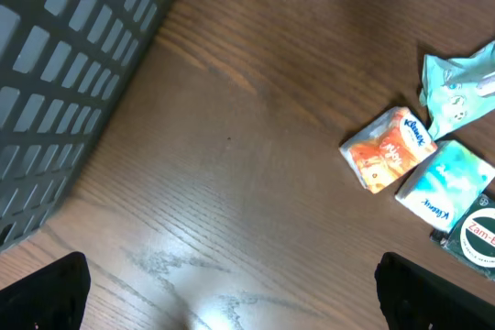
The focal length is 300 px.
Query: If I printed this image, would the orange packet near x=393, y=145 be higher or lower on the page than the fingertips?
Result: Higher.
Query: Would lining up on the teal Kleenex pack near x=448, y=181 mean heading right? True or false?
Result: True.
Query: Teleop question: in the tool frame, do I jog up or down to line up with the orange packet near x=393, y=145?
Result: Down.
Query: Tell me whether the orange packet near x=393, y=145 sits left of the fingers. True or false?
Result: False.
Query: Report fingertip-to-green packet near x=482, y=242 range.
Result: About 30.3 centimetres.
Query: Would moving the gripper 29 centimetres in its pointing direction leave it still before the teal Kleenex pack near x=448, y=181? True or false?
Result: False.
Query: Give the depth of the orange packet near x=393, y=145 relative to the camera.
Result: About 27.2 centimetres.
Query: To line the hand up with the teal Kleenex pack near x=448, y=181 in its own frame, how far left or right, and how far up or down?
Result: 20.3 centimetres right and 6.1 centimetres down.
